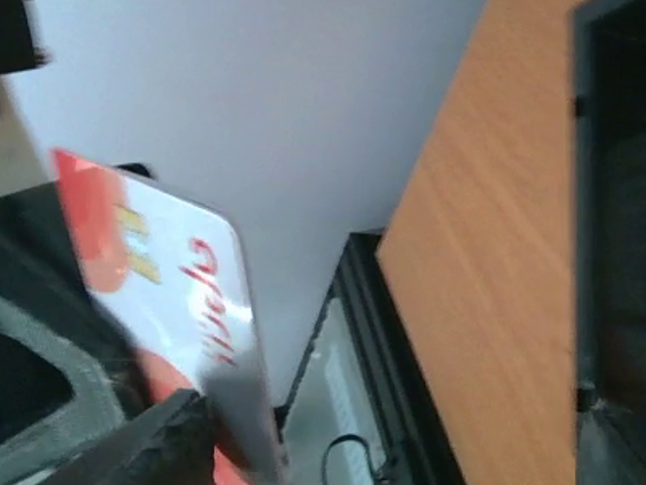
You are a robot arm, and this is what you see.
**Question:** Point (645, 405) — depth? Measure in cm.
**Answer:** 18.0 cm

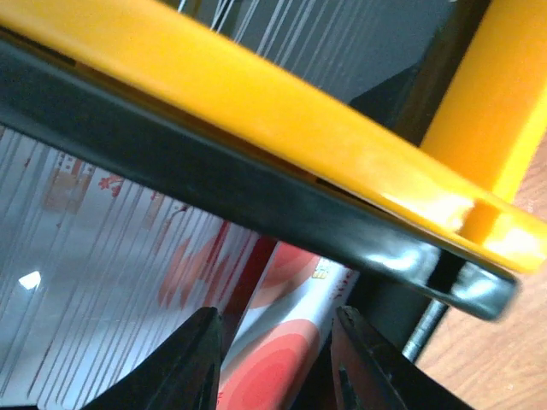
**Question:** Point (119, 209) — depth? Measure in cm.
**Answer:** 9.7 cm

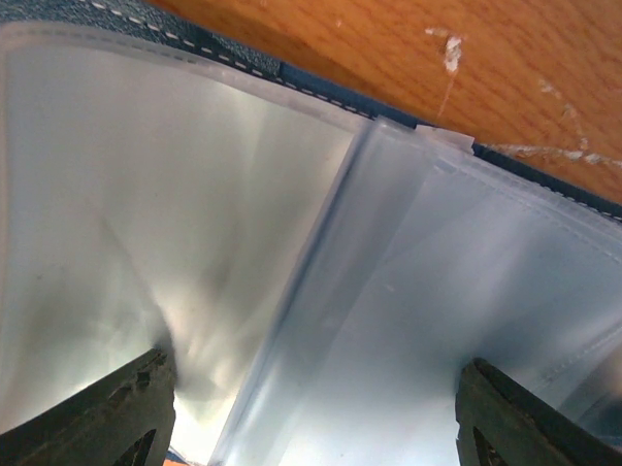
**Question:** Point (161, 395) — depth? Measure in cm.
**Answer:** 8.7 cm

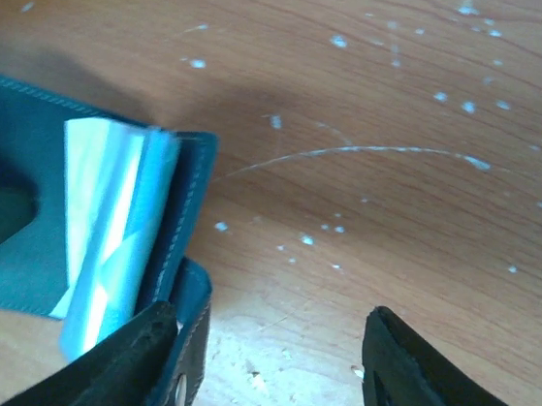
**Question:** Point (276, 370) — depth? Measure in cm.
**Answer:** 17.8 cm

